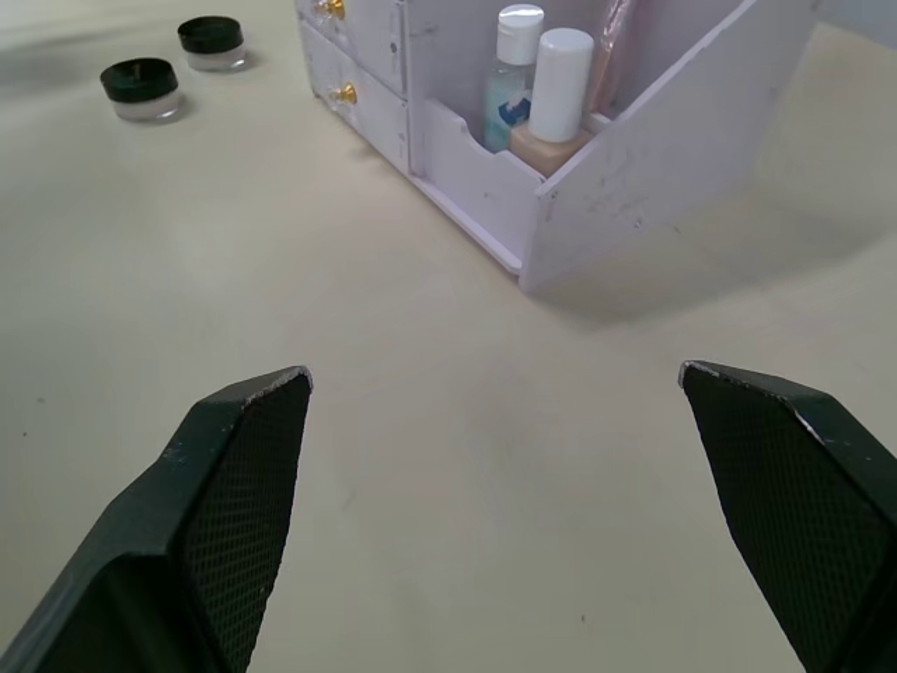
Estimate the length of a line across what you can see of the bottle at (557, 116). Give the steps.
Physical span ≈ 6.2 cm
Opposite edges: (540, 171), (583, 33)
Span in pixels = √((583 − 540)² + (171 − 33)²) = 145 px
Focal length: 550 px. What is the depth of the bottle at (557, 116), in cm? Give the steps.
Depth = focal length × physical span ÷ span in pixels = 550 × 6.2 ÷ 145 = 23.5 cm
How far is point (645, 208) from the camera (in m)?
0.314
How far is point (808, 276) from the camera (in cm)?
31.4
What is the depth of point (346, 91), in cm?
36.9
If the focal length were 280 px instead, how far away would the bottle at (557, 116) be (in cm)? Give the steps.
Depth = focal length × physical span ÷ span in pixels = 280 × 6.2 ÷ 145 = 12.0 cm
